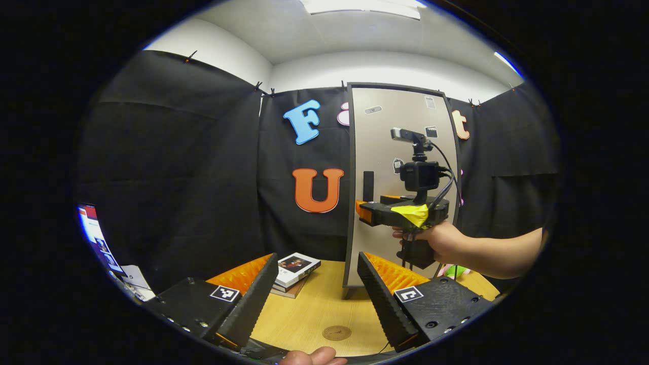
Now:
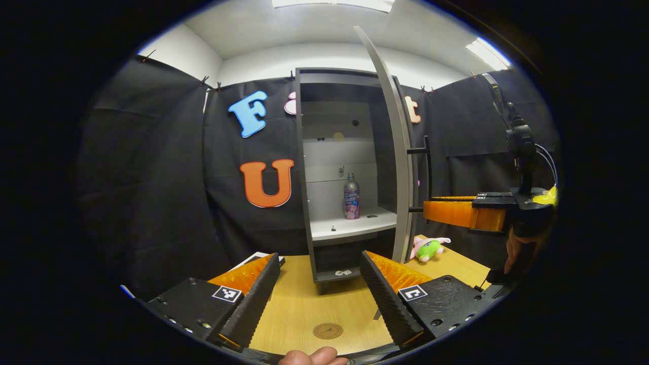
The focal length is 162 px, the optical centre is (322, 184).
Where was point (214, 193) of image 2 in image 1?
[264, 193]
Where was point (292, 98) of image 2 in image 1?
[344, 109]
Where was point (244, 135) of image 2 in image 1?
[298, 142]
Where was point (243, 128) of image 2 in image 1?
[297, 135]
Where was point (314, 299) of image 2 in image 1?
[337, 303]
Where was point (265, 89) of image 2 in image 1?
[318, 98]
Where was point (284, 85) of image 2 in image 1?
[336, 95]
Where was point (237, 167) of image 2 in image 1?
[290, 171]
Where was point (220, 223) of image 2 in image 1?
[266, 222]
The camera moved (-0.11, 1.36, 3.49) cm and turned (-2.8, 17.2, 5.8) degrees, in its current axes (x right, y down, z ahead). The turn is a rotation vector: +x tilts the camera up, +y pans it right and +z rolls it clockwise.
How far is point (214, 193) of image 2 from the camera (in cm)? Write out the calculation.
Match in image 1: (264, 193)
Lens distortion: too large to triangulate
Depth ≈ 80.2 cm
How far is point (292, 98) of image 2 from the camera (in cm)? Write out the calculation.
Match in image 1: (344, 109)
Lens distortion: too large to triangulate
Depth ≈ 88.0 cm
